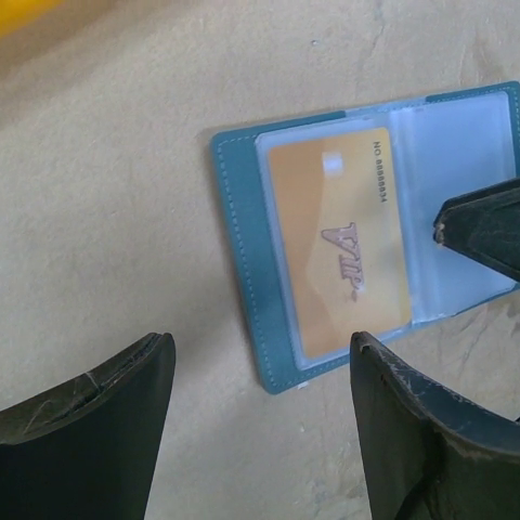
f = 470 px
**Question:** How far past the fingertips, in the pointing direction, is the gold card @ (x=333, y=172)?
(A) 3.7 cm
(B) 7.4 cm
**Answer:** B

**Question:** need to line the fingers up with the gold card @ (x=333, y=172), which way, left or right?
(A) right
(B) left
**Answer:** A

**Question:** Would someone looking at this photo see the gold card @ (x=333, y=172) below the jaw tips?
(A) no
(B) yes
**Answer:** A

